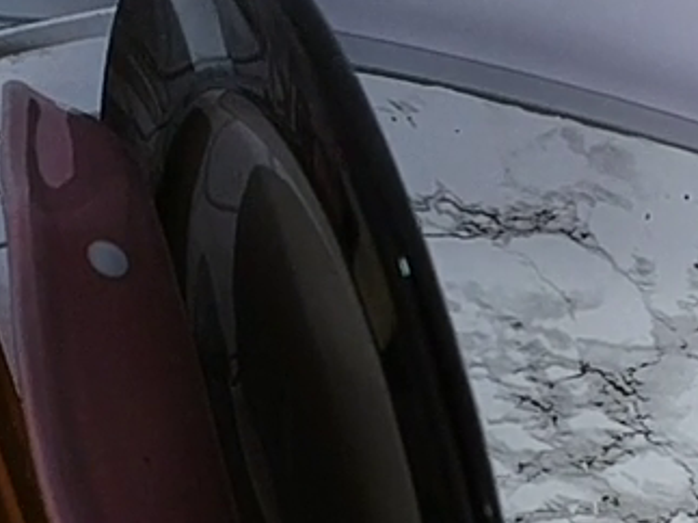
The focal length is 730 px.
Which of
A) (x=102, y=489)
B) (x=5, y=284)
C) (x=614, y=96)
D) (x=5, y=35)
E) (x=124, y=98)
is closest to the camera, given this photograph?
(x=102, y=489)

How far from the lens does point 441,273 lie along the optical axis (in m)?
0.315

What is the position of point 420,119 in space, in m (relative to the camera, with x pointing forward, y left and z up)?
(0.345, -0.033, 0.068)

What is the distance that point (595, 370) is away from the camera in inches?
12.11

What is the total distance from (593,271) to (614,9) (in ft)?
0.437

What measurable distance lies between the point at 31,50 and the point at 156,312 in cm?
28.5

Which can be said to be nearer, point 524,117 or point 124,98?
point 124,98

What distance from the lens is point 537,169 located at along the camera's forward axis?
0.346 m

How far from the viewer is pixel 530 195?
0.339 meters

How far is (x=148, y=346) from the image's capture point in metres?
0.094

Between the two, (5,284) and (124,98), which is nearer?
(124,98)

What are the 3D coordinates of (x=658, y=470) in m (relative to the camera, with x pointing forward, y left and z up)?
(0.293, -0.135, -0.092)

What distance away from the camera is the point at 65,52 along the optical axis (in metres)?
0.330

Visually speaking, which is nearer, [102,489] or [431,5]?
[102,489]

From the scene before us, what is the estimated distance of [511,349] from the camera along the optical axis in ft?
1.003

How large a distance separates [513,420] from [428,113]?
0.151 metres

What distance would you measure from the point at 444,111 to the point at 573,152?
70 mm

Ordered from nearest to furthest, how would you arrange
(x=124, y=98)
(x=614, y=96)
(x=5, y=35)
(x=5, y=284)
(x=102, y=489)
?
(x=102, y=489) < (x=124, y=98) < (x=5, y=284) < (x=5, y=35) < (x=614, y=96)

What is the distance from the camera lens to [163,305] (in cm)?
10.0

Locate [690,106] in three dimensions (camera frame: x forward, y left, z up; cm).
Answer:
(38.4, -19.4, 9.3)

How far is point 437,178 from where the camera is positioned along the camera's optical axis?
334mm

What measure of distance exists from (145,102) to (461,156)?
21.0 cm

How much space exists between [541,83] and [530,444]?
191mm
